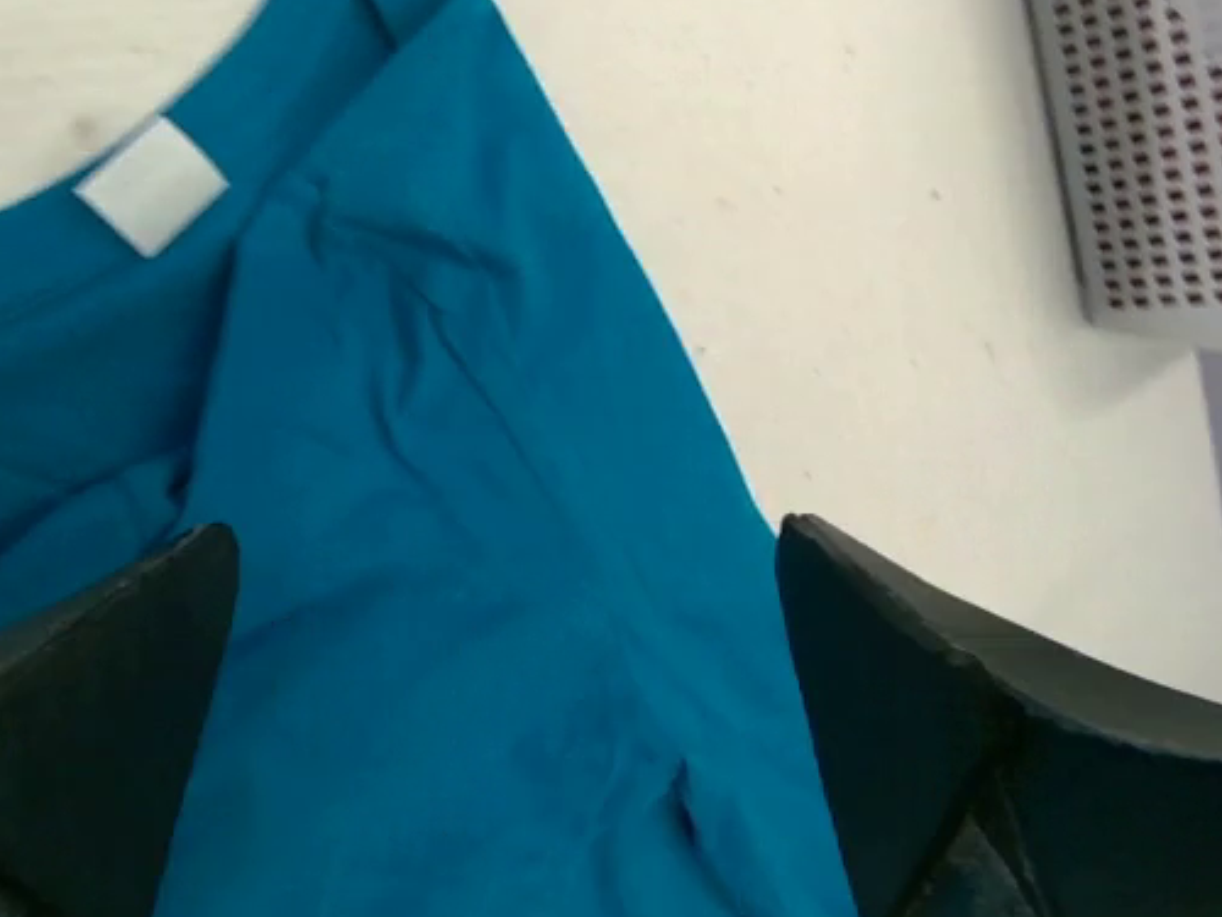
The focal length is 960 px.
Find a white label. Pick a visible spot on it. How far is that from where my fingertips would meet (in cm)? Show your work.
Where the fingertips would meet: at (508, 532), depth ≈ 14.8 cm
White label: at (150, 184), depth ≈ 22.4 cm
Forward = object depth - fingertip depth = 22.4 - 14.8 = 7.6 cm
Right of the fingertips ≈ -8.9 cm
Down from the fingertips ≈ -6.9 cm
Total distance = √(forward² + right² + down²) = √(7.6² + (-8.9)² + (-6.9)²) = 13.6 cm
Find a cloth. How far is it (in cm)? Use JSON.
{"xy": [472, 514], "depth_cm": 26.8}
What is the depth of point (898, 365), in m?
0.42
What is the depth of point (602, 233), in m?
0.30
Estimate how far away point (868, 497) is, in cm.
39.6
